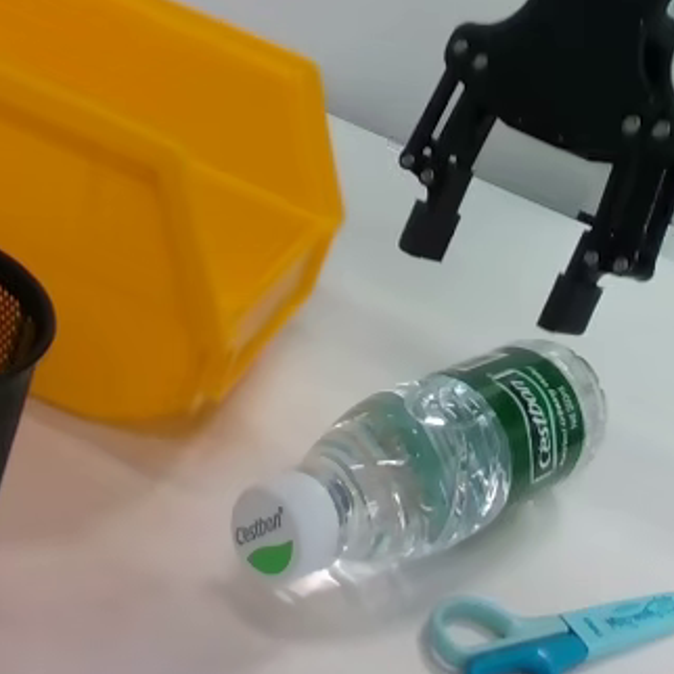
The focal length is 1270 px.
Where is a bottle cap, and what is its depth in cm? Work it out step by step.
Pixel: (285, 518)
Edges: (238, 546), (335, 508)
Span in the image = sqrt((335 - 238)**2 + (546 - 508)**2) = 104 px
Physical span ~ 3.2 cm
Distance = focal length * physical span / span in the image = 1270 * 3.2 / 104 = 39.1 cm
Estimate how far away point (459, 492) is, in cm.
44.0
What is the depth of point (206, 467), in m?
0.46
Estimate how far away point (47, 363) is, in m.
0.45
